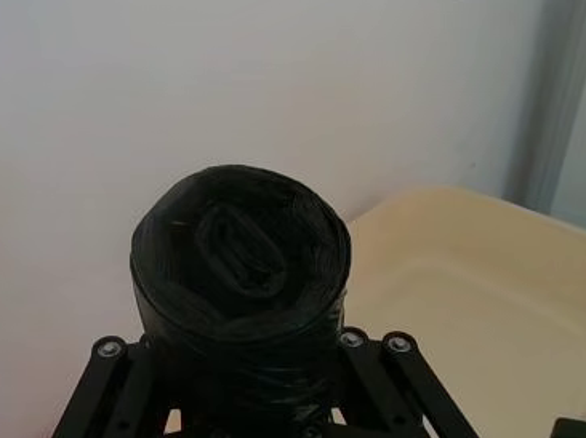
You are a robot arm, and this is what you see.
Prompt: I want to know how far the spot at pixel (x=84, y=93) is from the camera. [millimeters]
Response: About 333 millimeters

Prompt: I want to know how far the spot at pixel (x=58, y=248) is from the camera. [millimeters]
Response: About 349 millimeters

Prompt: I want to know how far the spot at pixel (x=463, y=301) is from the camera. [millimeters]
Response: About 577 millimeters

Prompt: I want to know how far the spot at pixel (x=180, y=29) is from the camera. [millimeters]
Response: About 377 millimeters

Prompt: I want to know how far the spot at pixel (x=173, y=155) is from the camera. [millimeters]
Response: About 406 millimeters

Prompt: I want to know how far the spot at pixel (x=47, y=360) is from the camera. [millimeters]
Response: About 366 millimeters

